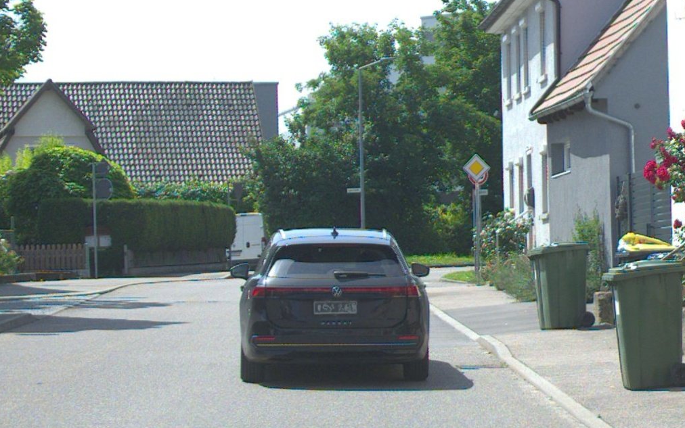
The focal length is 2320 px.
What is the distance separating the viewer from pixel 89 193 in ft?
237

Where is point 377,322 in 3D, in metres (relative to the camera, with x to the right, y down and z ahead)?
(0.32, 0.97, 20.86)

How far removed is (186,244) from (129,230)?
9.96 ft

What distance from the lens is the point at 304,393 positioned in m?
20.5

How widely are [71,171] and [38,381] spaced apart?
165ft

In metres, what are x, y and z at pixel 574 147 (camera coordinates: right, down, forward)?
(4.24, -1.21, 42.41)

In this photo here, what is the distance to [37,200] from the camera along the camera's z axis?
2873 inches

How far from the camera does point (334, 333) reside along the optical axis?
2060 cm

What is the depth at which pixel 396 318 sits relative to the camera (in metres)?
20.9

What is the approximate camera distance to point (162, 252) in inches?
2759

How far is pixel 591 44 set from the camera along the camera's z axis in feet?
142

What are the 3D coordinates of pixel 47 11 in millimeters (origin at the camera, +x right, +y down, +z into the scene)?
(-5975, -4081, 47408)

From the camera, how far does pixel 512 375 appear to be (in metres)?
22.7

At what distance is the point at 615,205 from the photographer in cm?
3710
